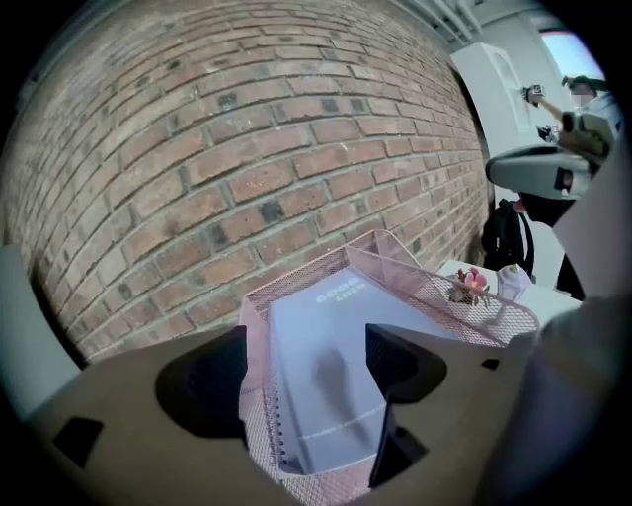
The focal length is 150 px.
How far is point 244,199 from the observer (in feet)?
0.770

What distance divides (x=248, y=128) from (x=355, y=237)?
0.304 metres

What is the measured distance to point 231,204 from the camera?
230 millimetres

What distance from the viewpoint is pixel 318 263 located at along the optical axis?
0.305m

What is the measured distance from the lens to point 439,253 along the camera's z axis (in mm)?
482

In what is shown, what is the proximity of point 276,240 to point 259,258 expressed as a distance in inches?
1.84

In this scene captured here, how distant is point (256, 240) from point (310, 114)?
0.898 ft

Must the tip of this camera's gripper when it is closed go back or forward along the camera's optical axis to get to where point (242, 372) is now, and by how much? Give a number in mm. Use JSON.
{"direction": "back", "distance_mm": 42}

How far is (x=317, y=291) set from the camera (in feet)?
0.935

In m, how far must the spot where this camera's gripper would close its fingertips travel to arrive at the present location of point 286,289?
0.195

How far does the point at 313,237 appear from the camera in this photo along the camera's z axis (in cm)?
29.4

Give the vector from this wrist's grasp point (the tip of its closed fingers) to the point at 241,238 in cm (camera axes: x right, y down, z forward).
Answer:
(-13.7, -7.9, 13.8)

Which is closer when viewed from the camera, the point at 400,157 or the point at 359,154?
the point at 359,154

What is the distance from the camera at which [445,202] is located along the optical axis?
1.452ft

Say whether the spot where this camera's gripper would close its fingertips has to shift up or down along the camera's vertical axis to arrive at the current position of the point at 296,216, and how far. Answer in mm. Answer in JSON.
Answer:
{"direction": "up", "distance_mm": 122}

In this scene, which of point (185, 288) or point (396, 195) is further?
point (396, 195)

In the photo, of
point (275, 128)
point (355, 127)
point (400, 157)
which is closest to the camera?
point (275, 128)

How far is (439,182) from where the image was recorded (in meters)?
0.410

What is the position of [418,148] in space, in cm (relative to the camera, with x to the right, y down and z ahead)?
(31.8, -32.1, 34.6)

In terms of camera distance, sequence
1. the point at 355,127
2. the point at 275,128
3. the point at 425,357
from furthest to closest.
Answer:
the point at 355,127, the point at 275,128, the point at 425,357

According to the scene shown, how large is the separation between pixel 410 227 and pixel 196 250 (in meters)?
0.519

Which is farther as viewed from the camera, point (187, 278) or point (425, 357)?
point (187, 278)

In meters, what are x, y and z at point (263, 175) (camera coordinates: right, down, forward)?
(-0.089, -0.136, 0.236)

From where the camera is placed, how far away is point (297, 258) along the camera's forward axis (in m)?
0.292

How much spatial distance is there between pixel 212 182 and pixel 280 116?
0.575ft

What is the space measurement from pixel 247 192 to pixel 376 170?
28.8 centimetres

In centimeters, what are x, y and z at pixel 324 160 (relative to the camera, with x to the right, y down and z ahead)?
(2.0, -18.3, 26.6)
